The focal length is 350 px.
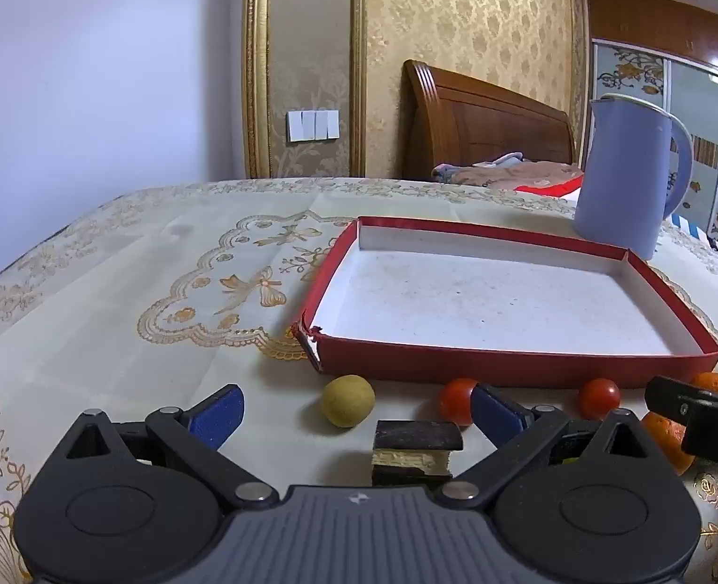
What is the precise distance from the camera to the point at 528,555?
3.9 cm

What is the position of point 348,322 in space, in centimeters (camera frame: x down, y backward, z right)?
(2.2, -25.2, -0.7)

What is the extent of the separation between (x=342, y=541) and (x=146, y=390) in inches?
7.48

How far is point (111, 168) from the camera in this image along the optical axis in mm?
699

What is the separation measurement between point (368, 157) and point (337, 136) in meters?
0.19

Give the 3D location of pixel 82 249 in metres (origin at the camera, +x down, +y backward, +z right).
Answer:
(-0.065, -0.387, -0.394)

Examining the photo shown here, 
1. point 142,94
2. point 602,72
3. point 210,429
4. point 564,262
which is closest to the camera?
point 210,429

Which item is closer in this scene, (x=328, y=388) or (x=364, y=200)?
(x=328, y=388)

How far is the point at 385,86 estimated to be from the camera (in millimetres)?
1110

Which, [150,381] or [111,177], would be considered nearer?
[150,381]

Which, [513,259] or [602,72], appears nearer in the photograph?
[513,259]

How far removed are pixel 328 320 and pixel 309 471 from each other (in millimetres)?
113

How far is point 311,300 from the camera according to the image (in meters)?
0.22

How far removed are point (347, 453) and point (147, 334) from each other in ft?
0.58

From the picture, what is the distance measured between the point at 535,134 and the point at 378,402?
2112 mm

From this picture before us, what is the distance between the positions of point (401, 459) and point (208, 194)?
603 millimetres

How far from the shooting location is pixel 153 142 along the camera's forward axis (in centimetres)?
75.9

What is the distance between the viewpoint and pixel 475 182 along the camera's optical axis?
1.09 metres

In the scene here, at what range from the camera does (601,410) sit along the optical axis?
159 mm

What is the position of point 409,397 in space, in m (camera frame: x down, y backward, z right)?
(0.058, -0.189, 0.028)

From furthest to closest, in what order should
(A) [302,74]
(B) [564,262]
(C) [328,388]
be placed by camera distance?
(A) [302,74], (B) [564,262], (C) [328,388]

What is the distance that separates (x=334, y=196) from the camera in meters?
0.54

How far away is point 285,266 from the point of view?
12.83 inches
